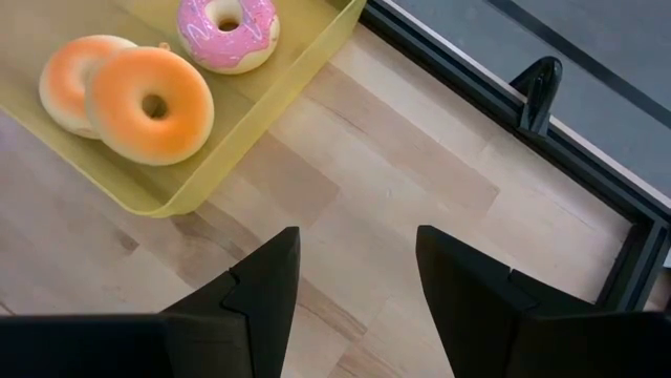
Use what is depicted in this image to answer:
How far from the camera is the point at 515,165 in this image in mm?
310

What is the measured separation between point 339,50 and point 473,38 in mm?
1302

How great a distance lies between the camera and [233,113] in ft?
0.951

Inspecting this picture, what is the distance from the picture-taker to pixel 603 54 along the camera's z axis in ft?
4.847

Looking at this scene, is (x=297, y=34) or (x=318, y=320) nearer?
(x=318, y=320)

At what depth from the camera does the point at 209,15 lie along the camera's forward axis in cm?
27.8

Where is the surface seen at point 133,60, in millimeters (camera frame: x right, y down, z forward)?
(-137, -86, 229)

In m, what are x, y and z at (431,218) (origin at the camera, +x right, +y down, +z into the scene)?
(0.082, 0.027, 0.289)

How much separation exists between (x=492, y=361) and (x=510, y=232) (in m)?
0.258

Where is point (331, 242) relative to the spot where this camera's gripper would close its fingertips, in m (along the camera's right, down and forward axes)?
(-0.013, 0.026, 0.166)

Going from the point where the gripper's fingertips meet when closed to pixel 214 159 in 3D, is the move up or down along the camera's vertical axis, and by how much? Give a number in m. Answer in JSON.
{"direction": "up", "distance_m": 0.037}

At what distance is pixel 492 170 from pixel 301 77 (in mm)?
187

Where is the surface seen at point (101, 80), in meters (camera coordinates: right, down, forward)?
(-0.154, -0.070, 0.221)

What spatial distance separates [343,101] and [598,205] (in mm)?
252

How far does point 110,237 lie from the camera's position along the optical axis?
257 mm

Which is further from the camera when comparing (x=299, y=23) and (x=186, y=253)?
(x=299, y=23)

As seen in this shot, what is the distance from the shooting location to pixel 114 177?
10.56 inches

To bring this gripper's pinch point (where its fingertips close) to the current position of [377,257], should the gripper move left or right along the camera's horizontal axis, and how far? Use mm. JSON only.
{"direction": "right", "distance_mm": 24}

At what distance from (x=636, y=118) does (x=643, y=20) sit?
52.3 centimetres

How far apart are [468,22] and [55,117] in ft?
4.980

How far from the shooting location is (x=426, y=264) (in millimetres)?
97

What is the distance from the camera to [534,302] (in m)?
0.061

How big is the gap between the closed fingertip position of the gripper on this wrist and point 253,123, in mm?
165

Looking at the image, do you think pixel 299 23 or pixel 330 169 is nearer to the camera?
pixel 330 169

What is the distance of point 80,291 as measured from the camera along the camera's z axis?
0.806 feet
